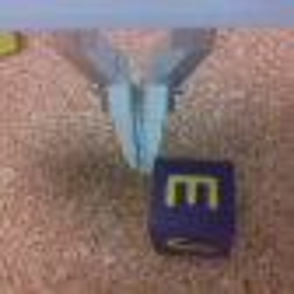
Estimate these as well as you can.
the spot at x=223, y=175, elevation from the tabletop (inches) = 1.3
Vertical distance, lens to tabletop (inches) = 7.1
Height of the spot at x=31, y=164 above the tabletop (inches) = 0.0
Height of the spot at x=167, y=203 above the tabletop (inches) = 1.3
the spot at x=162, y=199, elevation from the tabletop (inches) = 1.3
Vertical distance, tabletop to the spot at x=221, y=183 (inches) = 1.3
